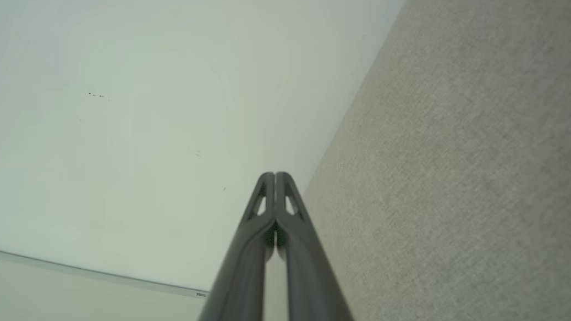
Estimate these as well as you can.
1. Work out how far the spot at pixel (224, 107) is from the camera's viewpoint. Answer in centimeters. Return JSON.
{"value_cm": 62.8}
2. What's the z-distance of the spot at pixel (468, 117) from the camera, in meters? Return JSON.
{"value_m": 0.189}
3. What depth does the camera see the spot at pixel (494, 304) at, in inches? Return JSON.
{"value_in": 5.7}
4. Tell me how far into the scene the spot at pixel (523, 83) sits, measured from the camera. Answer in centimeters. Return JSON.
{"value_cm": 15.8}
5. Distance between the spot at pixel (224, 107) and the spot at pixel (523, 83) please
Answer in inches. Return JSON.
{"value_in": 21.8}
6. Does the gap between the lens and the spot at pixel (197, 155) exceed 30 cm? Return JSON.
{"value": true}
